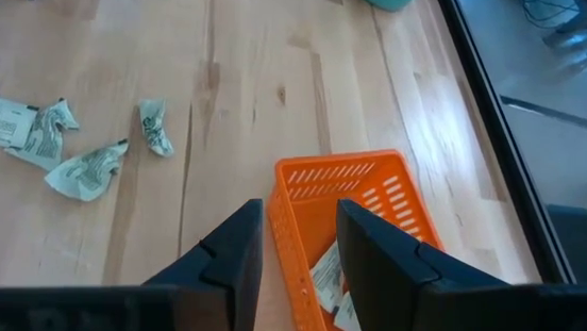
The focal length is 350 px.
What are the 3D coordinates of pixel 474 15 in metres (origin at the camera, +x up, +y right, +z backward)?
(1.113, 1.342, -2.611)

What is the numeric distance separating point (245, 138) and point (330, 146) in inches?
3.27

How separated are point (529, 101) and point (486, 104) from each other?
2.315 m

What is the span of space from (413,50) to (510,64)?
2.501 metres

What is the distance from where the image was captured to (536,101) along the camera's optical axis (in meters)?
2.371

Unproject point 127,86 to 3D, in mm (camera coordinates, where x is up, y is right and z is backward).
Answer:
(63, -133, -268)

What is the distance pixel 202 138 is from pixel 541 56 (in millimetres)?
3236

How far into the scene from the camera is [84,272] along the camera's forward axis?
204 mm

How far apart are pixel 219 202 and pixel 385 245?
0.196m

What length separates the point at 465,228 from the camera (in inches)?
13.83

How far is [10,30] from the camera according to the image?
24.8cm

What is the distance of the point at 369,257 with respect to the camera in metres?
0.085

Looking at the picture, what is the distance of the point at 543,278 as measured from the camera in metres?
0.361

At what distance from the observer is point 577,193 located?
2068mm

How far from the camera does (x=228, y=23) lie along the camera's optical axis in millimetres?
343

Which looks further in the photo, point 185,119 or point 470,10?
point 470,10

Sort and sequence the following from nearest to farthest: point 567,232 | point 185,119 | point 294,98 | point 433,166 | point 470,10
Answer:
1. point 185,119
2. point 294,98
3. point 433,166
4. point 567,232
5. point 470,10

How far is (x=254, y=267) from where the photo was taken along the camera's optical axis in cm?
7.9

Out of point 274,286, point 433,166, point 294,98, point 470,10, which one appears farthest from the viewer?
point 470,10

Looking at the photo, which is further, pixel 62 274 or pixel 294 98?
pixel 294 98

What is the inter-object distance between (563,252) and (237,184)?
338 mm

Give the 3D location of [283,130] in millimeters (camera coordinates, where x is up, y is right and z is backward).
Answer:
(32, -10, -313)

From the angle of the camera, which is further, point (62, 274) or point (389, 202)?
point (389, 202)
